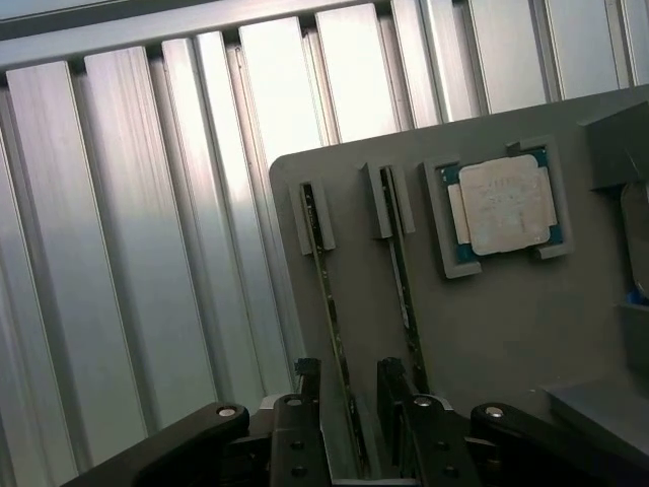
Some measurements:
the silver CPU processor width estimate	0.05 metres
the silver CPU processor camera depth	0.19 metres
